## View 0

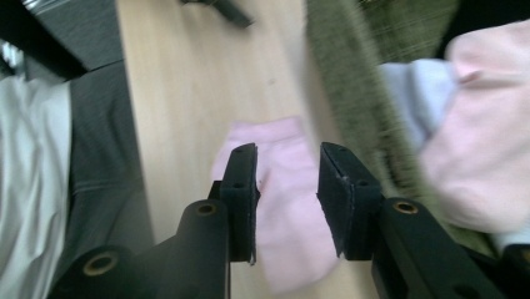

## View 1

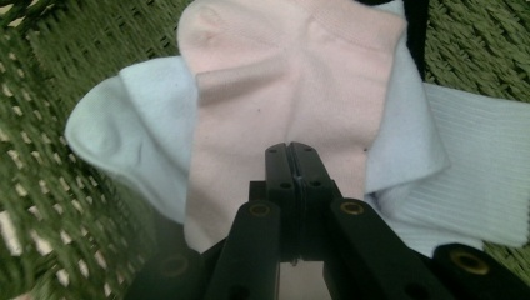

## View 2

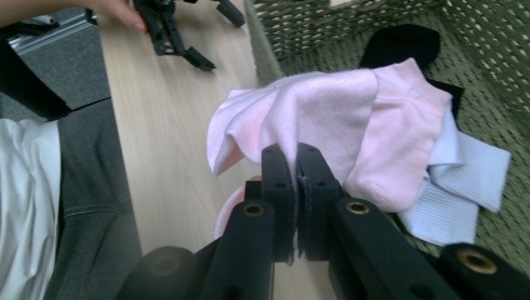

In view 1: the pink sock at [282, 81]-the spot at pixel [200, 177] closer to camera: spot at pixel [200, 177]
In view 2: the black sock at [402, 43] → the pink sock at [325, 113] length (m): 0.265
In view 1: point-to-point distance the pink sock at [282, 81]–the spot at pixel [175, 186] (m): 0.073
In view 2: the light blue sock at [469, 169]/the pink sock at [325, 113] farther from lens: light blue sock
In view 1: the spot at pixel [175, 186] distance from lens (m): 0.136
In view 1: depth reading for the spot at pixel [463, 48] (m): 0.144
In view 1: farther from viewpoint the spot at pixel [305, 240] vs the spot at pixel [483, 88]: spot at pixel [483, 88]
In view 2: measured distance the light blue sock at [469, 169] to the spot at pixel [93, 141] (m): 0.507
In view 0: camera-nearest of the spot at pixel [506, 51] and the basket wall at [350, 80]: basket wall at [350, 80]
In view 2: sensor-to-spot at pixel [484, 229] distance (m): 0.275
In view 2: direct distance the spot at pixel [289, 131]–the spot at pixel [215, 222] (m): 0.225
